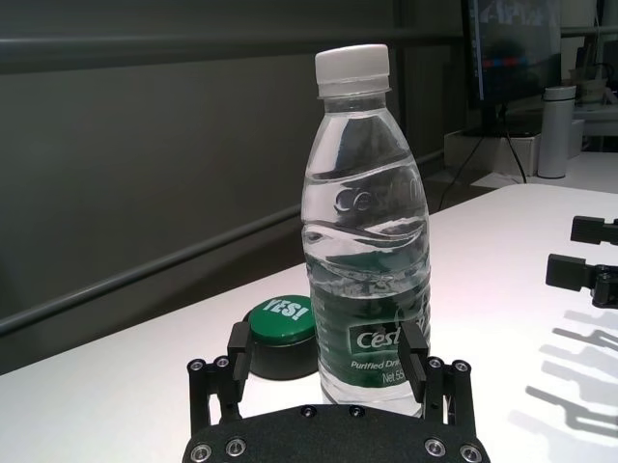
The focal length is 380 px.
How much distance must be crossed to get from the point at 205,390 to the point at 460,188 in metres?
1.010

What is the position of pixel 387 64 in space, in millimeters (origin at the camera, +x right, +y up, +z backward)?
(37, 75, -168)

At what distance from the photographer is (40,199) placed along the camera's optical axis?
27.68 inches

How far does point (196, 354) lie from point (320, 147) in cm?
26.2

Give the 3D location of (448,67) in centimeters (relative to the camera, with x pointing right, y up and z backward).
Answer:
(49.9, 57.4, -131.5)

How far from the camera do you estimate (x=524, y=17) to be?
3.246 feet

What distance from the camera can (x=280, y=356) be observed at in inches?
11.82

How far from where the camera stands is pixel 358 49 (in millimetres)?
158

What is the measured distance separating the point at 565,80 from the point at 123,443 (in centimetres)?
169.4

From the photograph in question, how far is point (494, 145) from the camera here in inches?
40.47

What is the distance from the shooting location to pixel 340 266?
0.177 meters

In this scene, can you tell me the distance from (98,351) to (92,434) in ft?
0.373

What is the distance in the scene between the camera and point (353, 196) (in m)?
0.169

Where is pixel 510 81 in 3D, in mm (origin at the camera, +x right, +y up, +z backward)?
(530, 388, -971)

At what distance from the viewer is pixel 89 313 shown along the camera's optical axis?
0.799 metres

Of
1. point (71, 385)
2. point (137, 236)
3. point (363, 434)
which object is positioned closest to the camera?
point (363, 434)

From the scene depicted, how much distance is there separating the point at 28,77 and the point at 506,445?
0.840m

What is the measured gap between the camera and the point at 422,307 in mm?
186

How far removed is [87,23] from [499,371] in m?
0.812

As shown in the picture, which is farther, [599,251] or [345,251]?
[599,251]

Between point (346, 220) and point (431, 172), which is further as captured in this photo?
point (431, 172)

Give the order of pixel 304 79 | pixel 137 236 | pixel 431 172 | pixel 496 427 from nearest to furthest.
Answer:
1. pixel 496 427
2. pixel 137 236
3. pixel 304 79
4. pixel 431 172

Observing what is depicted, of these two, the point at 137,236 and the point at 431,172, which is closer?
the point at 137,236
